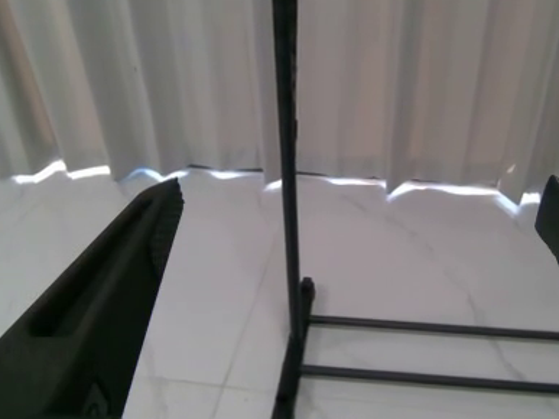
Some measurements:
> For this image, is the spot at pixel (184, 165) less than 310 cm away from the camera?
yep
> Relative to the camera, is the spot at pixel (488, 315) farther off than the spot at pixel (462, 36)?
nope
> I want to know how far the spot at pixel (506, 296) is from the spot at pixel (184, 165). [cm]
112.6 cm
